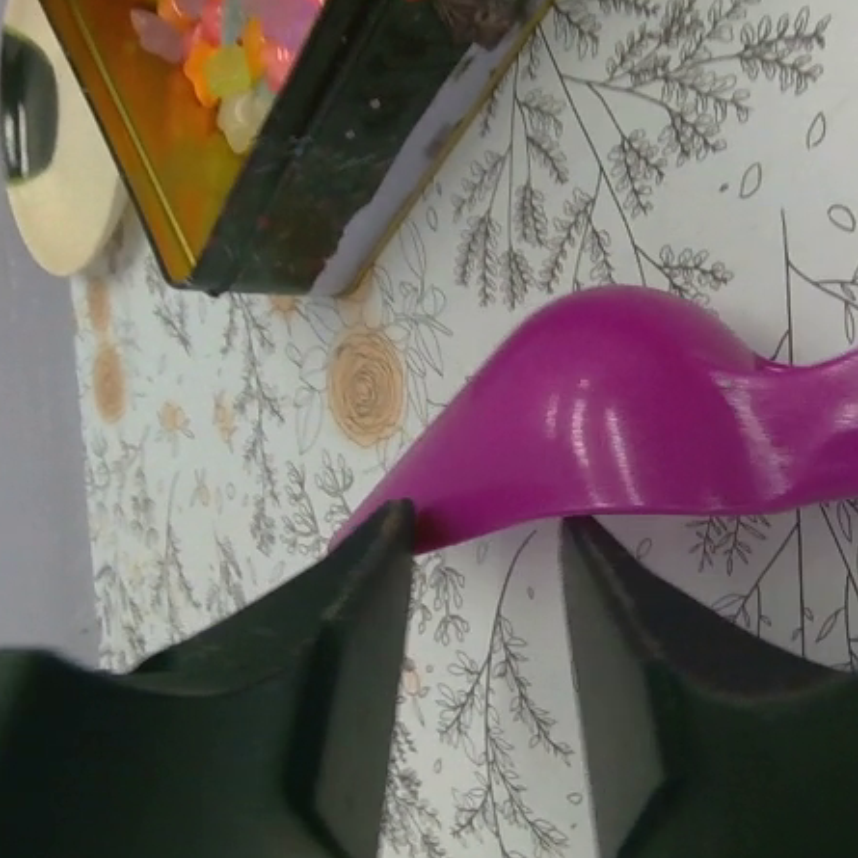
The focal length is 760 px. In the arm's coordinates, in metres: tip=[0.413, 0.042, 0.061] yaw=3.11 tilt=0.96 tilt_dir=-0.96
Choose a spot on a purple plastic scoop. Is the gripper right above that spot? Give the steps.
Purple plastic scoop: at (619, 403)
Where the gripper would land: (488, 520)
Gap right in the picture ≈ 0.028 m
Gap up in the picture ≈ 0.026 m
Picture right, in the arm's axes = (cos(yaw), sin(yaw)) = (cos(3.11), sin(3.11)) = (-1.000, 0.032)
Picture up, in the arm's axes = (-sin(yaw), cos(yaw)) = (-0.032, -1.000)
Move = gap right × picture right + gap up × picture up = 0.028 × (-1.000, 0.032) + 0.026 × (-0.032, -1.000) = (-0.029, -0.025) m
Target = tip + move = (0.413, 0.042) + (-0.029, -0.025) = (0.384, 0.017) m
Distance to move = √((-0.029)² + (-0.025)²) = 0.038 m
Lined up (within 0.02 m)? 0.038 ≥ 0.02, so no
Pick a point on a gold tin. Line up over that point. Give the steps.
Gold tin: at (415, 37)
Where the gripper would land: (488, 520)
Gap right in the picture ≈ -0.039 m
Gap up in the picture ≈ 0.103 m
Picture right, in the arm's axes = (cos(yaw), sin(yaw)) = (cos(3.11), sin(3.11)) = (-1.000, 0.032)
Picture up, in the arm's axes = (-sin(yaw), cos(yaw)) = (-0.032, -1.000)
Move = gap right × picture right + gap up × picture up = -0.039 × (-1.000, 0.032) + 0.103 × (-0.032, -1.000) = (0.036, -0.104) m
Target = tip + move = (0.413, 0.042) + (0.036, -0.104) = (0.449, -0.062) m
Distance to move = √(0.036² + (-0.104)²) = 0.110 m
Lined up to begin with (within 0.02 m)? 0.110 ≥ 0.02, so no
